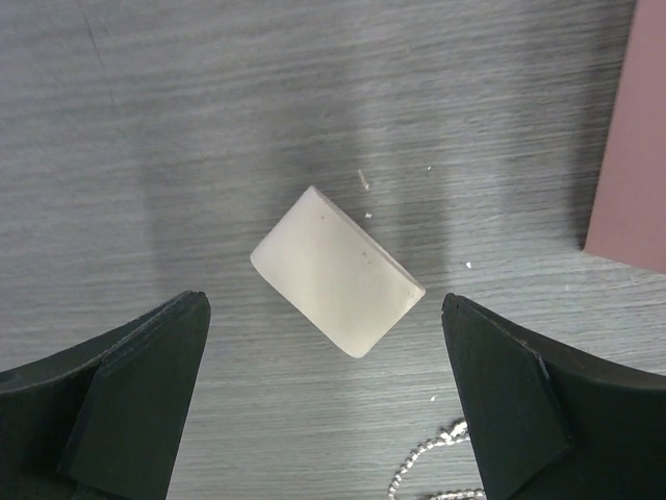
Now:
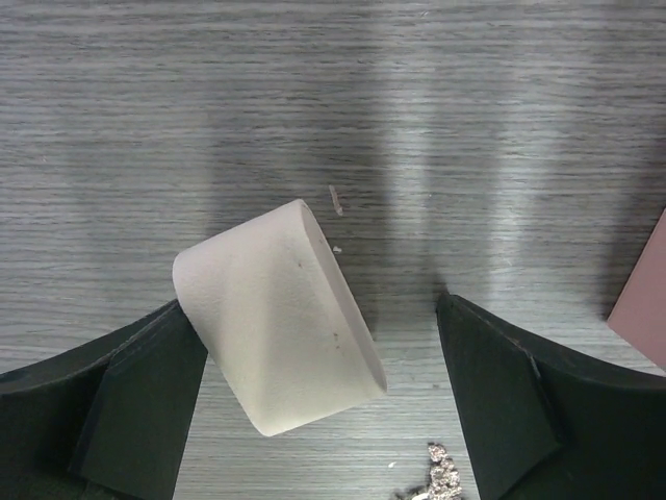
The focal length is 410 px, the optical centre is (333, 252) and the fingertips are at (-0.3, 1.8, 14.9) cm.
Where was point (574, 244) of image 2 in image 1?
[543, 191]
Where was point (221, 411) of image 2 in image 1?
[292, 360]
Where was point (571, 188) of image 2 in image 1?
[530, 150]
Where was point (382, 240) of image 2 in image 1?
[399, 204]
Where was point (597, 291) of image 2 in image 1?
[569, 226]
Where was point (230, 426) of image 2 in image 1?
[299, 372]
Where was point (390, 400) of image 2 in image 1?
[424, 336]
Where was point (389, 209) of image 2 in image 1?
[401, 181]
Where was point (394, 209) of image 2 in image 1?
[404, 181]
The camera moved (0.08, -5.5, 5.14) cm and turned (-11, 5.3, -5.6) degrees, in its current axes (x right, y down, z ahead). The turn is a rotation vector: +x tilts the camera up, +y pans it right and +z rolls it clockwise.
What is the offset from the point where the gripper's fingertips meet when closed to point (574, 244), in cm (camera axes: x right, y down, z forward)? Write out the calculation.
Match in image 1: (543, 191)
Lens distortion: small
Without the rotation = (543, 191) rotated by (11, -5.3, 5.6) degrees = (514, 131)
Parallax in y = 131 - 244 = -113 px
Pixels from centre = 131 - 252 = -121 px
Depth = (focal length * move down - pixels from centre * move ahead) / parallax = (410 * (-5.5) - (-121) * 5.14) / (-113) = (-2255 - (-621.94)) / (-113) = -1633.06 / (-113) = 14.5 cm
Right of the camera = (x - centre x) * depth / focal length = (574 - 333) * 14.5 / 410 = 8.5 cm
Down from the camera = (y - centre y) * depth / focal length = (244 - 252) * 14.5 / 410 = -0.3 cm
Offset = (right, down, depth) - fingertips = (8.5, -0.3, 14.5) - (-0.3, 1.8, 14.9) = (8.8, -2.1, -0.4) cm
Between the fingers? no
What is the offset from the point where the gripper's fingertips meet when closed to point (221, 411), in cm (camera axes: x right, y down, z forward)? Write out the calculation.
Match in image 1: (292, 360)
Lens distortion: small
Without the rotation = (292, 360) rotated by (11, -5.3, 5.6) degrees = (249, 274)
Parallax in y = 274 - 411 = -137 px
Pixels from centre = 274 - 252 = 22 px
Depth = (focal length * move down - pixels from centre * move ahead) / parallax = (410 * (-5.5) - 22 * 5.14) / (-137) = (-2255 - 113.08) / (-137) = -2368.08 / (-137) = 17.3 cm
Right of the camera = (x - centre x) * depth / focal length = (221 - 333) * 17.3 / 410 = -4.7 cm
Down from the camera = (y - centre y) * depth / focal length = (411 - 252) * 17.3 / 410 = 6.7 cm
Offset = (right, down, depth) - fingertips = (-4.7, 6.7, 17.3) - (-0.3, 1.8, 14.9) = (-4.4, 4.9, 2.4) cm
Between the fingers? no
